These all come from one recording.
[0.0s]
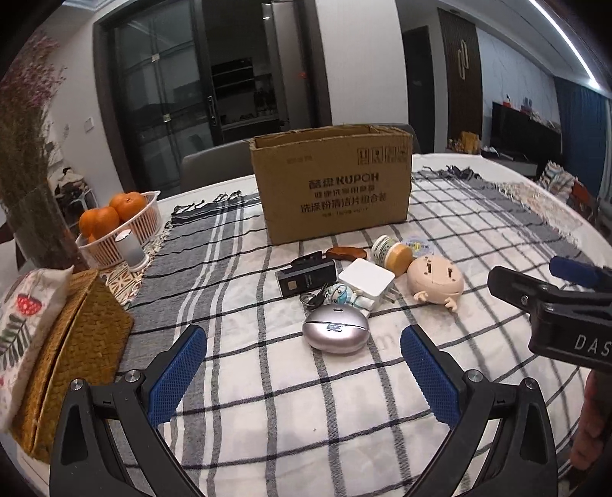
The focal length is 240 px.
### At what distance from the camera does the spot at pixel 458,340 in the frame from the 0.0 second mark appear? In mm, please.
about 194 mm

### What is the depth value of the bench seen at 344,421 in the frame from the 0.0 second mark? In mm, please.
about 158 mm

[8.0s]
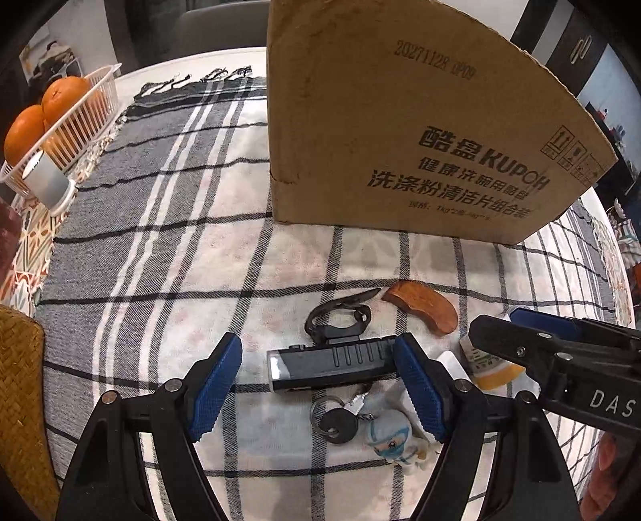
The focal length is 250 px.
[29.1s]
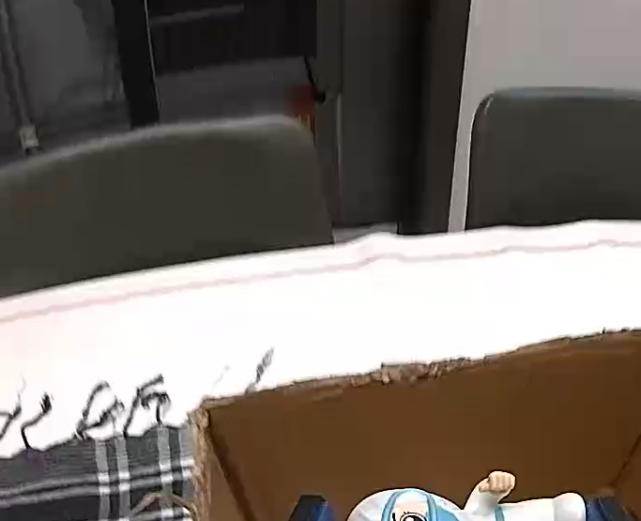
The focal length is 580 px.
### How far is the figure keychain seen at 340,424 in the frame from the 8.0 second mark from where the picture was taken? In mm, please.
about 120 mm

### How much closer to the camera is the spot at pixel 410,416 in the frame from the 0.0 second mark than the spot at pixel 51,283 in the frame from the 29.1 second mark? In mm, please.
405 mm

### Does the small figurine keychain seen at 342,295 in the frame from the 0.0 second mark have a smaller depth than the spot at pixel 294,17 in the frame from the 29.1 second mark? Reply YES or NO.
YES

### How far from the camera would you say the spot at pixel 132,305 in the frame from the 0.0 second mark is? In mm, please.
about 292 mm

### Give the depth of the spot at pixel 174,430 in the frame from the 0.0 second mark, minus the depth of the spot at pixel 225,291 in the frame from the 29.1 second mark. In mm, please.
-362 mm

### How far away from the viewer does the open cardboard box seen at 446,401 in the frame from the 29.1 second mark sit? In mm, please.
about 236 mm

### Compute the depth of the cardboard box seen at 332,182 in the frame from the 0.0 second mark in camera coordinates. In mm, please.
about 309 mm

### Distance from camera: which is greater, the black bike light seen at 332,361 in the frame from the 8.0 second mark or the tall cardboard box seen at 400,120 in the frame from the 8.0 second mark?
the black bike light

